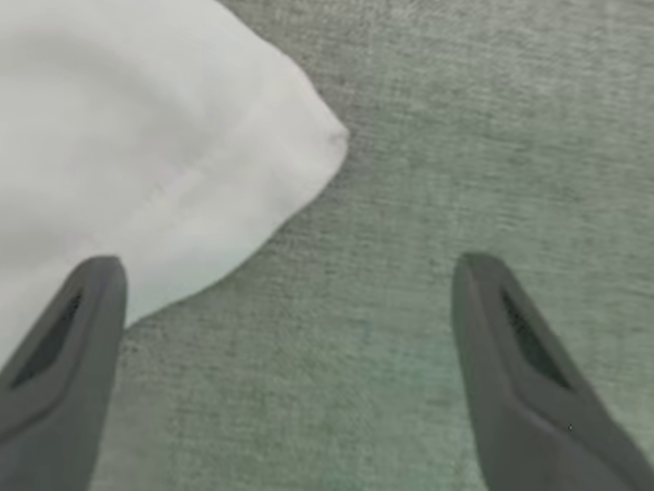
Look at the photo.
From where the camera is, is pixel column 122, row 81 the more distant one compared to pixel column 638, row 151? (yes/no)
No

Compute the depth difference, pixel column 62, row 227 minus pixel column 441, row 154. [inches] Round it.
-1

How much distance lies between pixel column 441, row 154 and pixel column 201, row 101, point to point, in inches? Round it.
2

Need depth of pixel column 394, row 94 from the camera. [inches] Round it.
6

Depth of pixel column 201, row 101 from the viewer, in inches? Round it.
5

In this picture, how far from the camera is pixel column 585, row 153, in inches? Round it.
6

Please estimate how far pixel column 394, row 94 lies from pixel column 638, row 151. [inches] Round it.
2

